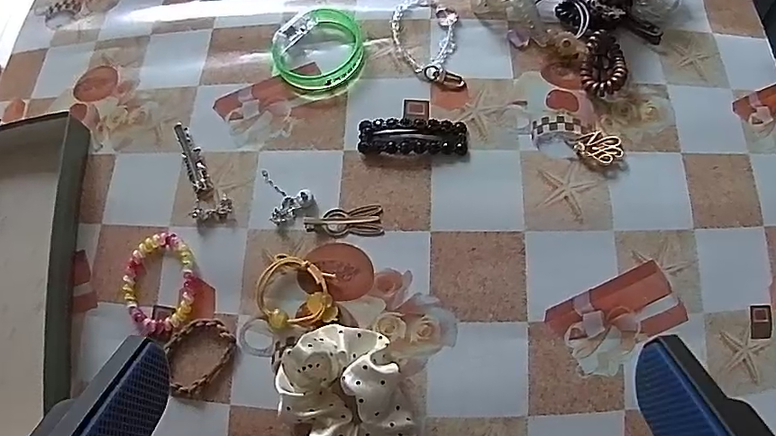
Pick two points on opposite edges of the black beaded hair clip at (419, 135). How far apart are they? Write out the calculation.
Actual span ≈ 8.1 cm
Edges: (359, 135), (467, 136)
Apparent span = √((467 − 359)² + (136 − 135)²) = 108 px
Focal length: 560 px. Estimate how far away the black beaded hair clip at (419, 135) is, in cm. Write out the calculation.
Depth = focal length × actual span ÷ apparent span = 560 × 8.1 ÷ 108 = 42.0 cm
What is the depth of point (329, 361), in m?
0.32
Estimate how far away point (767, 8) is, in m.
0.51
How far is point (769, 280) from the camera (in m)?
0.35
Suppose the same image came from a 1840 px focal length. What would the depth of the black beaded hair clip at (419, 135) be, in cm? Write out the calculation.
Depth = focal length × actual span ÷ apparent span = 1840 × 8.1 ÷ 108 = 138.0 cm
